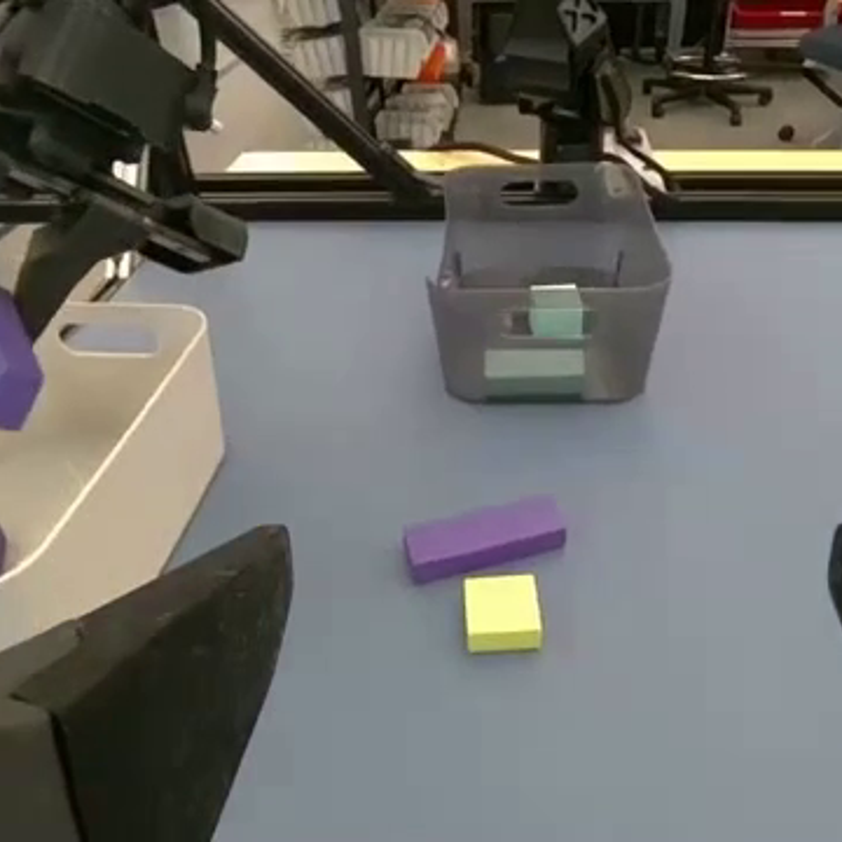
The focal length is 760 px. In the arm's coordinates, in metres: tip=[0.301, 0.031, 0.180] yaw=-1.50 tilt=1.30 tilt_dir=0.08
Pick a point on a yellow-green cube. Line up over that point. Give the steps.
Yellow-green cube: pixel (504, 611)
Spot straight below the gripper: below the image
Gap right in the image: about -0.011 m
Gap up in the image: about 0.133 m
Image right, in the arm's axes = (cos(yaw), sin(yaw)) = (cos(-1.50), sin(-1.50)) = (0.071, -0.997)
Image up, in the arm's axes = (-sin(yaw), cos(yaw)) = (0.997, 0.071)
Move = gap right * image right + gap up * image up = -0.011 * (0.071, -0.997) + 0.133 * (0.997, 0.071) = (0.132, 0.020) m
Target = tip + move = (0.301, 0.031) + (0.132, 0.020) = (0.433, 0.051) m
Distance to move = sqrt(0.132^2 + 0.020^2) = 0.134 m
Already lined up (within 0.02 m)? 0.134 >= 0.02, so no
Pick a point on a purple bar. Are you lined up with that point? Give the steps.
Purple bar: pixel (482, 536)
Spot straight below the gripper: below the image
Gap right in the image: about -0.020 m
Gap up in the image: about 0.177 m
Image right, in the arm's axes = (cos(yaw), sin(yaw)) = (cos(-1.50), sin(-1.50)) = (0.071, -0.997)
Image up, in the arm's axes = (-sin(yaw), cos(yaw)) = (0.997, 0.071)
Move = gap right * image right + gap up * image up = -0.020 * (0.071, -0.997) + 0.177 * (0.997, 0.071) = (0.175, 0.033) m
Target = tip + move = (0.301, 0.031) + (0.175, 0.033) = (0.476, 0.064) m
Distance to move = sqrt(0.175^2 + 0.033^2) = 0.178 m
Lined up (within 0.02 m)? 0.178 >= 0.02, so no
